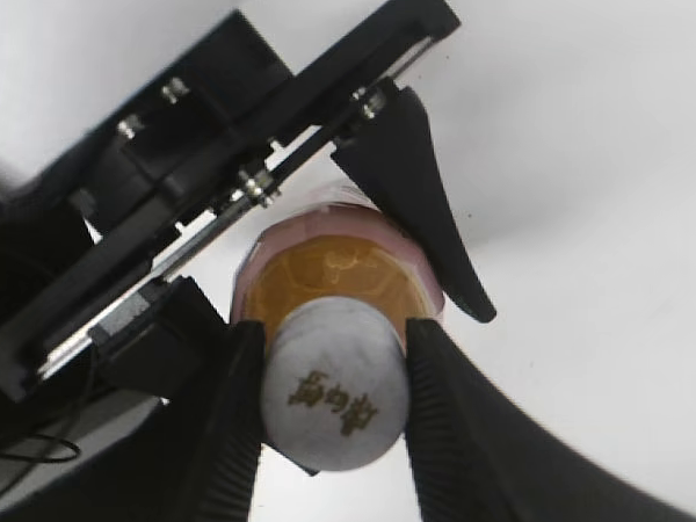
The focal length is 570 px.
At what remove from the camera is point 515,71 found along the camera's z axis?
0.30 meters

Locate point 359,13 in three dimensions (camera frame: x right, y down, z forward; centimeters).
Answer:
(0.6, -12.6, 28.7)

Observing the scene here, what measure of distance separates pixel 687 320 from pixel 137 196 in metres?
0.30

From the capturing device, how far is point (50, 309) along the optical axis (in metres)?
0.14

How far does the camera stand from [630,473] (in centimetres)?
33.1

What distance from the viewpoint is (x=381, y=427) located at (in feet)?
0.33

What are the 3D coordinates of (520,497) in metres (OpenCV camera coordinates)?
(0.019, 0.026, 0.064)

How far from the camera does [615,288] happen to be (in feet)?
1.03

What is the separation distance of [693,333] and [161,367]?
0.29 metres

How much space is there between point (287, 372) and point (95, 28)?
0.193 ft

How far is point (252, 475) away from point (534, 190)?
246 mm

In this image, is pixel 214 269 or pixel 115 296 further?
pixel 214 269

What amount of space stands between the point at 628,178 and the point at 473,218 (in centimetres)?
8.2

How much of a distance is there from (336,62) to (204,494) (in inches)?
4.04

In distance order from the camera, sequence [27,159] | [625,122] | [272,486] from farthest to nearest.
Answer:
[272,486] > [625,122] > [27,159]

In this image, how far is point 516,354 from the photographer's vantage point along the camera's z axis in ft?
1.06

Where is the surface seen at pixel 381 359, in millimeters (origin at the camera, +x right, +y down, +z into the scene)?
(6, 17, 98)

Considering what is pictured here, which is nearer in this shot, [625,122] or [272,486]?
[625,122]

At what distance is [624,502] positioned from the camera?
0.06 metres

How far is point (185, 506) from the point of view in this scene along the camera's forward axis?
6.2 cm

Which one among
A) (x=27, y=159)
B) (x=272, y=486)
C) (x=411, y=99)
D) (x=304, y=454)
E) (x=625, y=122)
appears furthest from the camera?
(x=272, y=486)

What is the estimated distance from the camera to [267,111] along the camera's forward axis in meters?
0.12

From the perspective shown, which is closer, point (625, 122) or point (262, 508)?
point (625, 122)
